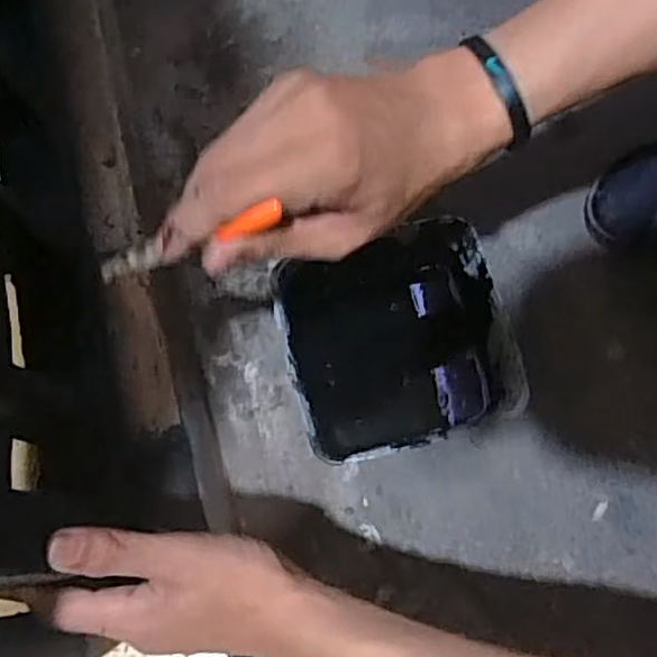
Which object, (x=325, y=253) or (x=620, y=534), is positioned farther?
(x=620, y=534)

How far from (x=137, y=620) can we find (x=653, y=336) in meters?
0.441

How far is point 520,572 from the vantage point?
54.3 cm

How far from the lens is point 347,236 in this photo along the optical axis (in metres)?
0.345

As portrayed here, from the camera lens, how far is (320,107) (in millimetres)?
311

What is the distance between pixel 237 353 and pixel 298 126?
30.9cm

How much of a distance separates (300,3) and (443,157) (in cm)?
42.4

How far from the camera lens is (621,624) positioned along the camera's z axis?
51.8 cm

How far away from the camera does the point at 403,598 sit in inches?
21.11

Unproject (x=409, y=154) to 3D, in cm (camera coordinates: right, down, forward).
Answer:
(3.7, -8.0, 33.7)

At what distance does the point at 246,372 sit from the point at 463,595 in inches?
9.48

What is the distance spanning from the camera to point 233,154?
317mm

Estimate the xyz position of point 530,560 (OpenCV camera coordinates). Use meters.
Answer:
(0.154, 0.177, 0.544)

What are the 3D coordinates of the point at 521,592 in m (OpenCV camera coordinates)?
(0.146, 0.199, 0.538)

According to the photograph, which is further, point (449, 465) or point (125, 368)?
point (449, 465)

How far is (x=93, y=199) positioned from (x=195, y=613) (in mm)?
325

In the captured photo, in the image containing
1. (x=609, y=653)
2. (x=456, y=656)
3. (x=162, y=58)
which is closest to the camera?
(x=456, y=656)

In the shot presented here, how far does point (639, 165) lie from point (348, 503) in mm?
356

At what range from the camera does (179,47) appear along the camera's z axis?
2.318 feet

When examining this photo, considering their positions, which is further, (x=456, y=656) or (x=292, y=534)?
(x=292, y=534)

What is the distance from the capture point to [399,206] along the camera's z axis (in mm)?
344

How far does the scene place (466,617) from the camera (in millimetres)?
532

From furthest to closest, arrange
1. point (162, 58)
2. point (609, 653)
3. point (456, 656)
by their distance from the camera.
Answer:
point (162, 58)
point (609, 653)
point (456, 656)
